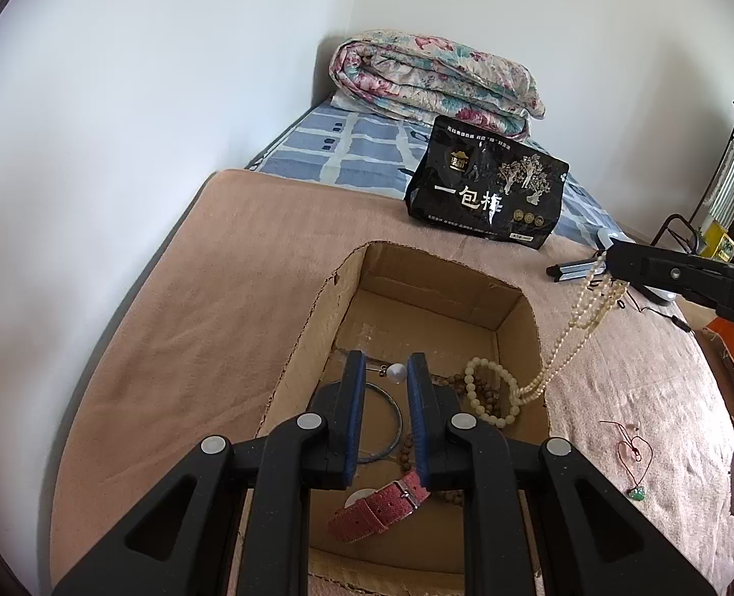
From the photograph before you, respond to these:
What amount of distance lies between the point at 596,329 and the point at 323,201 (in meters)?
0.426

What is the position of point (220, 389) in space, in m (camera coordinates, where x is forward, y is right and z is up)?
(0.219, -0.115, -0.072)

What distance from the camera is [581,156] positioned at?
131.8cm

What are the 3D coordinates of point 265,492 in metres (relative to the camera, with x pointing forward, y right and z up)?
(0.055, -0.022, -0.041)

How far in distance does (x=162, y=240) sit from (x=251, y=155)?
1.004ft

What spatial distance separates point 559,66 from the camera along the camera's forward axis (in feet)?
3.263

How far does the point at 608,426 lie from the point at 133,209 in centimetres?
54.9

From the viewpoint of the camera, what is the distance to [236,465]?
2.62 inches

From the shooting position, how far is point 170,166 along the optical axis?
0.290 meters

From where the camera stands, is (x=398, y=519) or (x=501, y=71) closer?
(x=398, y=519)

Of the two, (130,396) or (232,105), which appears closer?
(130,396)

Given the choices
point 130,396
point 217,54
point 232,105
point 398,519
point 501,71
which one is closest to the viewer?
point 398,519

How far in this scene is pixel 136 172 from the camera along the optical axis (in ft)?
0.763

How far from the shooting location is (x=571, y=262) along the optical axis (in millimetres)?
451

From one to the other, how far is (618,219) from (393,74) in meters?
1.784

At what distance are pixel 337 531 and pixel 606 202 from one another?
215.7 cm

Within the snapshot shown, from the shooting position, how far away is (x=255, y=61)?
401mm

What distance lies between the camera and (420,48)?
2.332 ft

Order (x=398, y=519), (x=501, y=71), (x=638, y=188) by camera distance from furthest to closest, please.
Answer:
1. (x=638, y=188)
2. (x=501, y=71)
3. (x=398, y=519)

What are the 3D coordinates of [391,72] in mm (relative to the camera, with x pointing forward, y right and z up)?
(784, 66, 694)

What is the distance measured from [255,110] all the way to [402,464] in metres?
0.594

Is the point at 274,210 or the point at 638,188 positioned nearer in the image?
the point at 274,210

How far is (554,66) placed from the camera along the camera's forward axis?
1.001m
